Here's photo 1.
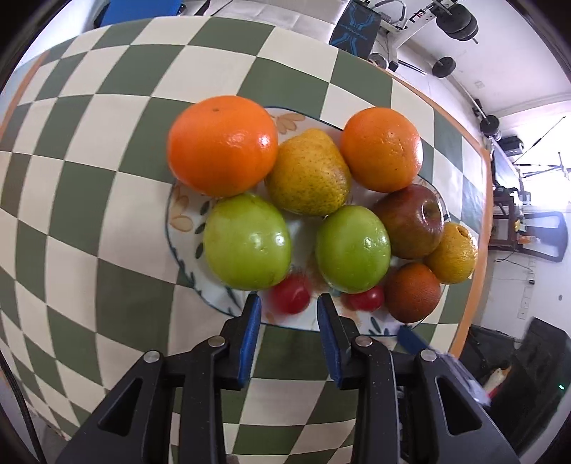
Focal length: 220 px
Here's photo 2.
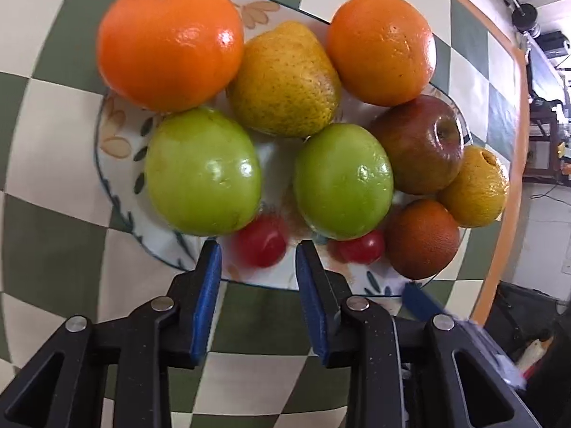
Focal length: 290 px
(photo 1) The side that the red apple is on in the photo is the right.
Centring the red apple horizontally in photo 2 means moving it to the left.
